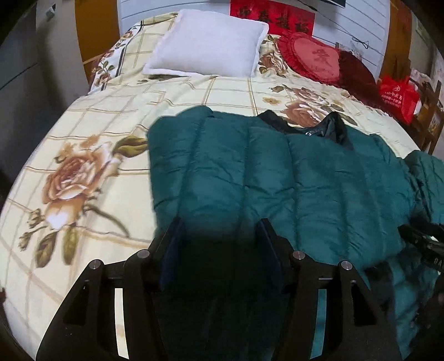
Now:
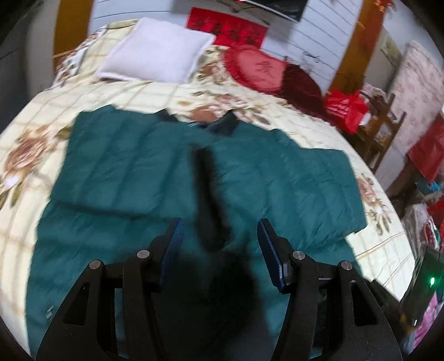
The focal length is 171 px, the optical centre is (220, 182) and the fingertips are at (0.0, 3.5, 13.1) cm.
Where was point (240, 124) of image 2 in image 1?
[348, 130]
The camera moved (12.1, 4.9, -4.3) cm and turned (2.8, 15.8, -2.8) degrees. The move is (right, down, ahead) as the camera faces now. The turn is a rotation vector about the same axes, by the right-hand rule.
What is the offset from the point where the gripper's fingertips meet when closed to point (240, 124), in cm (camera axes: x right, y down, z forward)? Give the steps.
In image 1: (348, 130)
Lens distortion: too large to triangulate
Depth ~ 34.0 cm
Right of the camera ~ 4.2 cm
Down from the camera ~ -12.0 cm
Offset = (right, down, depth) - fingertips = (4.2, -12.0, 34.0) - (0.0, 3.5, 13.1) = (4.2, -15.5, 20.9) cm
Is that point where the fingertips would close? no
